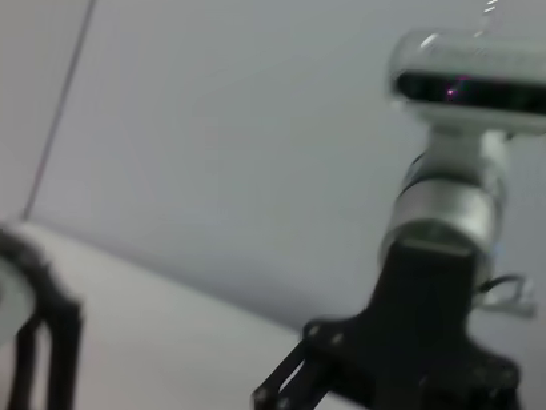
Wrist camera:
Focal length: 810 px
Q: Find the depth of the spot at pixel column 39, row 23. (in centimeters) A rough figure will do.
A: Roughly 77 cm.
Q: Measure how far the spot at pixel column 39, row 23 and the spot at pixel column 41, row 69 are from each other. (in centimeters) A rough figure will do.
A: Roughly 5 cm.
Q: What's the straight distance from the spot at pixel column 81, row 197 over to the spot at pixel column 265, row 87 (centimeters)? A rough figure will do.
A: Roughly 23 cm.
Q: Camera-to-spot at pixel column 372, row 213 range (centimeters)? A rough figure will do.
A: Roughly 86 cm.
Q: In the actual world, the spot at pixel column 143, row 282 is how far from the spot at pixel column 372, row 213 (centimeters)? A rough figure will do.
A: Roughly 25 cm.
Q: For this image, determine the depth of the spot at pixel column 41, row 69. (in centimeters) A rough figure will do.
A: Roughly 81 cm.
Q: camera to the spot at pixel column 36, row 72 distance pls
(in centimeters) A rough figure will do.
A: Roughly 80 cm.
